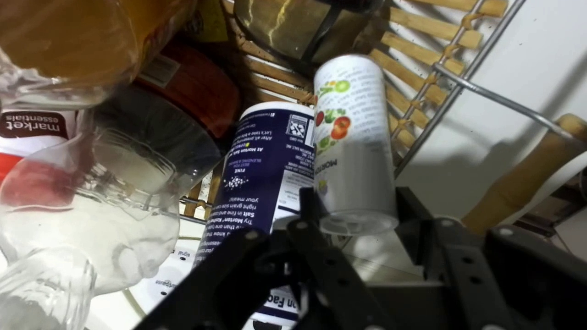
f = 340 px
the white container_width: 3.7 centimeters
the white container longest visible dimension: 9.6 centimeters
depth at the white container: 16.0 centimeters
